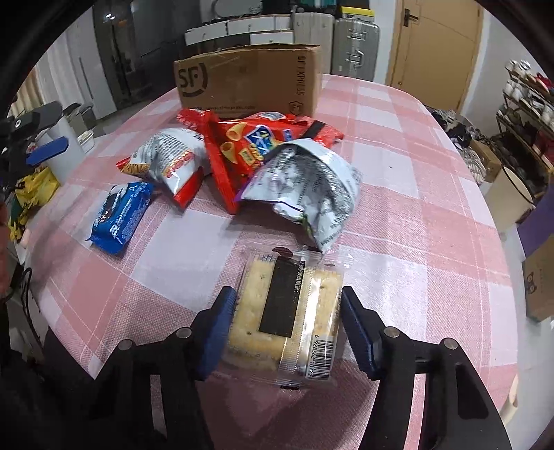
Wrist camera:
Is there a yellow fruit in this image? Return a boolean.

false

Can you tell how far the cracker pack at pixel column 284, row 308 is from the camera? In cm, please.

10.7

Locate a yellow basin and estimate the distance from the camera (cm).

yellow basin not visible

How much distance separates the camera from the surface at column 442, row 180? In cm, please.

20.0

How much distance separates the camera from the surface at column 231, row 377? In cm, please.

10.4

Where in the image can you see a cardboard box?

column 249, row 81

